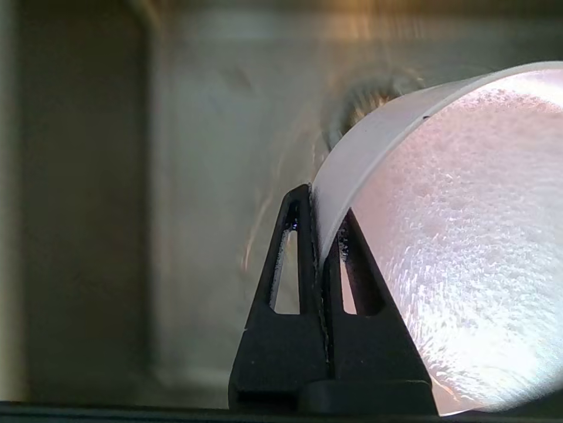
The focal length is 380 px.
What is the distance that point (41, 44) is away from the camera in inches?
8.41

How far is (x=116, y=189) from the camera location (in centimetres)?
31.9

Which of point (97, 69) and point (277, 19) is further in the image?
point (277, 19)

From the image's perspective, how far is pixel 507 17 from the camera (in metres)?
0.384

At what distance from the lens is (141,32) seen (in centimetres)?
36.0

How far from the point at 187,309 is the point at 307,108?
24.3 centimetres

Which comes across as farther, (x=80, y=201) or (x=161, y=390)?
(x=161, y=390)

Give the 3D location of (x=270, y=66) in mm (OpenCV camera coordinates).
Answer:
(-12, -146, 381)

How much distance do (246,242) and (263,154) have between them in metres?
0.092

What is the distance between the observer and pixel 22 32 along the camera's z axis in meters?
0.196

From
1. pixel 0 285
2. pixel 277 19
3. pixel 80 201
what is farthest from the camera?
pixel 277 19

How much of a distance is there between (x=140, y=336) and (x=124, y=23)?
0.296 m

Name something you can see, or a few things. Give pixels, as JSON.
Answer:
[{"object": "pale pink-white bowl", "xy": [489, 234]}]

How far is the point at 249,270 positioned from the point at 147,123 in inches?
7.14

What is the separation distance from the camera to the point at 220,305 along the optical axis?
39.9cm

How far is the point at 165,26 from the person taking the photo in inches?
14.57

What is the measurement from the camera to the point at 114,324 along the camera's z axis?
1.050ft

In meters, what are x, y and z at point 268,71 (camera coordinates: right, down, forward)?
(-0.014, -0.140, 0.382)
